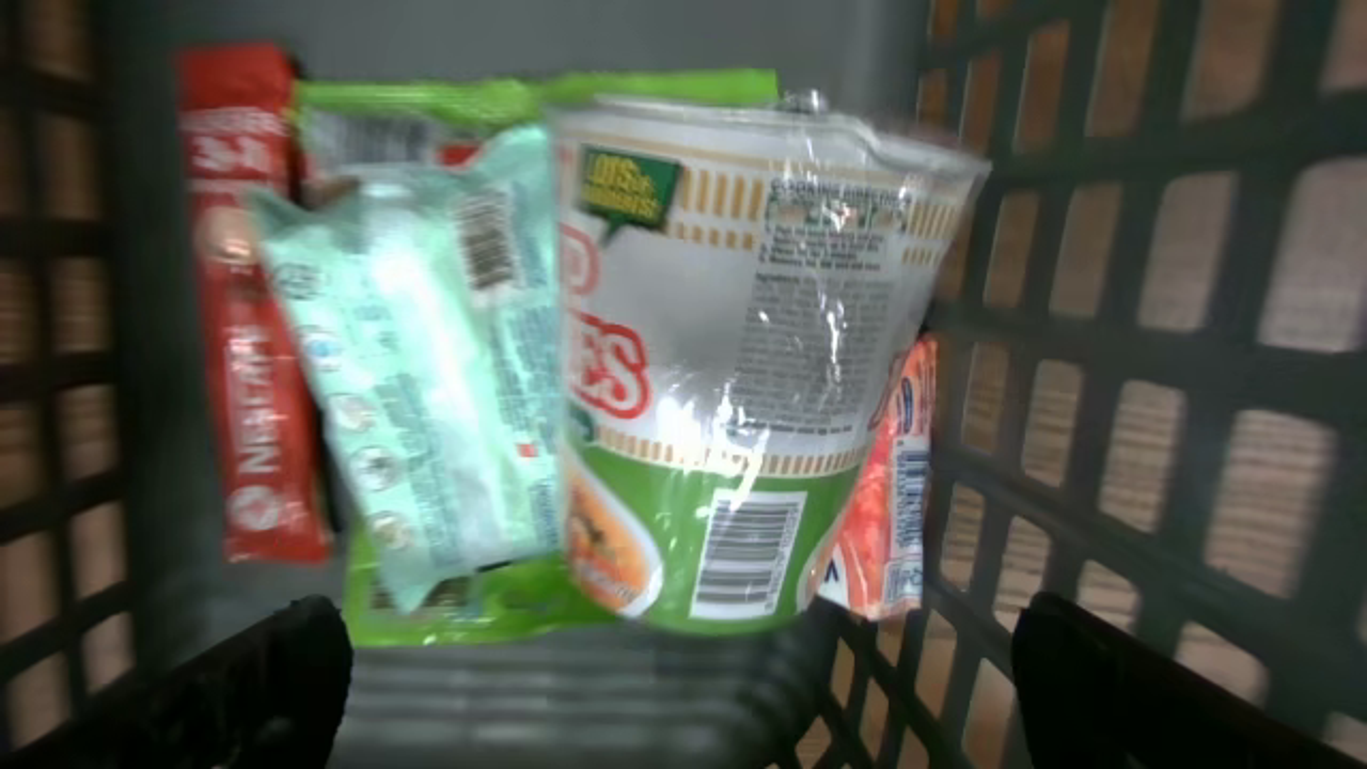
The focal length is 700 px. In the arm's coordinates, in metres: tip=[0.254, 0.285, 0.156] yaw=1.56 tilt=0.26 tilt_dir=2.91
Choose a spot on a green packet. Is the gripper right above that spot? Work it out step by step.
Green packet: at (515, 601)
Spot straight below the gripper: (667, 508)
Gap right in the picture ≈ -0.044 m
Gap up in the picture ≈ -0.054 m
Picture right, in the arm's axes = (cos(yaw), sin(yaw)) = (cos(1.56), sin(1.56)) = (0.011, 1.000)
Picture up, in the arm's axes = (-sin(yaw), cos(yaw)) = (-1.000, 0.011)
Move = gap right × picture right + gap up × picture up = -0.044 × (0.011, 1.000) + (-0.054) × (-1.000, 0.011) = (0.054, -0.045) m
New position = tip + move = (0.254, 0.285) + (0.054, -0.045) = (0.308, 0.240) m
Distance to move = √(0.054² + (-0.045)²) = 0.070 m
Lined up (within 0.02 m)? 0.070 ≥ 0.02, so no
